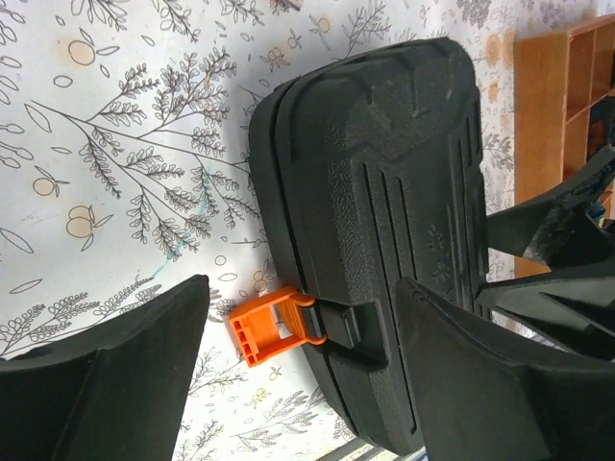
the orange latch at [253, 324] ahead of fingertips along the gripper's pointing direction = 0.6 inches
